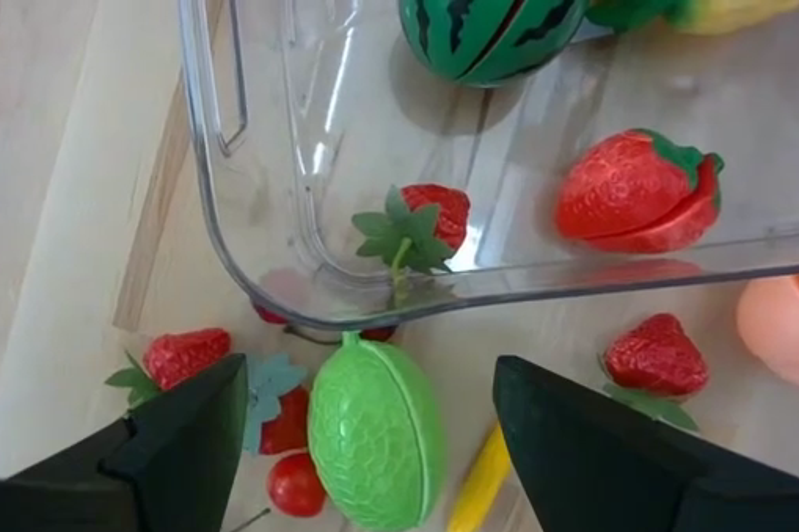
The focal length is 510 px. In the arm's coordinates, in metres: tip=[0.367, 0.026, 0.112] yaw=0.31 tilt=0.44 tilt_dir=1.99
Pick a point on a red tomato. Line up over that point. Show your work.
Red tomato: at (295, 488)
Going straight down, the gripper lands at: (366, 359)
Offset right in the picture ≈ -0.028 m
Offset up in the picture ≈ -0.050 m
Picture right, in the arm's axes = (cos(yaw), sin(yaw)) = (cos(0.31), sin(0.31)) = (0.952, 0.305)
Picture up, in the arm's axes = (-sin(yaw), cos(yaw)) = (-0.305, 0.952)
Move = offset right × picture right + offset up × picture up = -0.028 × (0.952, 0.305) + (-0.050) × (-0.305, 0.952) = (-0.011, -0.056) m
New position = tip + move = (0.367, 0.026) + (-0.011, -0.056) = (0.356, -0.030) m
Length of the move = √((-0.011)² + (-0.056)²) = 0.057 m
Lined up already (within 0.02 m)? 0.057 ≥ 0.02, so no
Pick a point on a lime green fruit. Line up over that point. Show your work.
Lime green fruit: at (375, 433)
Going straight down, the gripper lands at: (366, 359)
Offset right in the picture ≈ 0.003 m
Offset up in the picture ≈ -0.025 m
Picture right, in the arm's axes = (cos(yaw), sin(yaw)) = (cos(0.31), sin(0.31)) = (0.952, 0.305)
Picture up, in the arm's axes = (-sin(yaw), cos(yaw)) = (-0.305, 0.952)
Move = offset right × picture right + offset up × picture up = 0.003 × (0.952, 0.305) + (-0.025) × (-0.305, 0.952) = (0.010, -0.023) m
New position = tip + move = (0.367, 0.026) + (0.010, -0.023) = (0.377, 0.003) m
Length of the move = √(0.010² + (-0.023)²) = 0.025 m
Lined up already (within 0.02 m)? 0.025 ≥ 0.02, so no
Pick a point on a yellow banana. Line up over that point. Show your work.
Yellow banana: at (490, 470)
Going straight down, the gripper lands at: (366, 359)
Offset right in the picture ≈ 0.050 m
Offset up in the picture ≈ -0.045 m
Picture right, in the arm's axes = (cos(yaw), sin(yaw)) = (cos(0.31), sin(0.31)) = (0.952, 0.305)
Picture up, in the arm's axes = (-sin(yaw), cos(yaw)) = (-0.305, 0.952)
Move = offset right × picture right + offset up × picture up = 0.050 × (0.952, 0.305) + (-0.045) × (-0.305, 0.952) = (0.061, -0.028) m
New position = tip + move = (0.367, 0.026) + (0.061, -0.028) = (0.428, -0.002) m
Length of the move = √(0.061² + (-0.028)²) = 0.067 m
Lined up already (within 0.02 m)? 0.067 ≥ 0.02, so no
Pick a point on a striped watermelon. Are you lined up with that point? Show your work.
Striped watermelon: at (484, 41)
Going straight down, the gripper lands at: (366, 359)
Offset right in the picture ≈ 0.039 m
Offset up in the picture ≈ 0.103 m
Picture right, in the arm's axes = (cos(yaw), sin(yaw)) = (cos(0.31), sin(0.31)) = (0.952, 0.305)
Picture up, in the arm's axes = (-sin(yaw), cos(yaw)) = (-0.305, 0.952)
Move = offset right × picture right + offset up × picture up = 0.039 × (0.952, 0.305) + 0.103 × (-0.305, 0.952) = (0.006, 0.110) m
New position = tip + move = (0.367, 0.026) + (0.006, 0.110) = (0.373, 0.136) m
Length of the move = √(0.006² + 0.110²) = 0.110 m
Lined up (within 0.02 m)? 0.110 ≥ 0.02, so no
